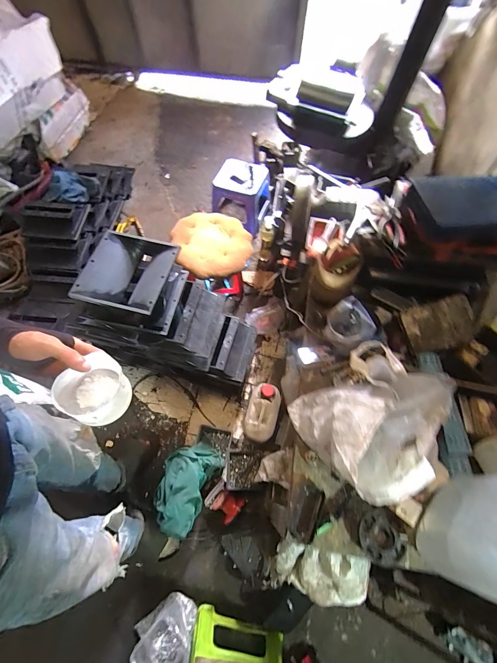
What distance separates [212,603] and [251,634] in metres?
0.161

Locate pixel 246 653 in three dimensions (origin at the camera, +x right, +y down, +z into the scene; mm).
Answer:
(-6, 875, 818)

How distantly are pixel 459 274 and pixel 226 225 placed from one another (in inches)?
35.63

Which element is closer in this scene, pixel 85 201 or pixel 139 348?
pixel 139 348

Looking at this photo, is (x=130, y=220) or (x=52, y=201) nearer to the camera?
(x=52, y=201)

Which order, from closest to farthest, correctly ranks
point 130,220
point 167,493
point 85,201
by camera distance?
point 167,493
point 85,201
point 130,220

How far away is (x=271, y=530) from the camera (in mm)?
1037

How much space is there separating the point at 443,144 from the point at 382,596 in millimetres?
2016

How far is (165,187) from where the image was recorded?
1852mm

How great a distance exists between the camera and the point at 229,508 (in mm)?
1065

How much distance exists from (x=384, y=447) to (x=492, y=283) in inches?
22.74

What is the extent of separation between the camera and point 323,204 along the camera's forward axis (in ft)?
3.404

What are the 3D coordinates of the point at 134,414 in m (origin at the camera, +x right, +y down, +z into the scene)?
(-0.465, 0.337, 1.228)

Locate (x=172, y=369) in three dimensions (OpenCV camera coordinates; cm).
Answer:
(-30.5, 15.2, 121.5)

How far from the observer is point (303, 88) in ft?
3.759

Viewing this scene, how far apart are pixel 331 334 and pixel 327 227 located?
446 millimetres

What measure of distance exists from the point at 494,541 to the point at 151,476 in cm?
103.0

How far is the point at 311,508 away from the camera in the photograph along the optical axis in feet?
2.151

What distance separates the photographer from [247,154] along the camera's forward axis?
195.6 cm

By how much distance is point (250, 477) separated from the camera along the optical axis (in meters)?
1.097

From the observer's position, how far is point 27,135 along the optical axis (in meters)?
1.638

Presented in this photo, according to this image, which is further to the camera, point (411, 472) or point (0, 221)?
point (0, 221)

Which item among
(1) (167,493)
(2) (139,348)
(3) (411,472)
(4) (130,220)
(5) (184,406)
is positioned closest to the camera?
(3) (411,472)
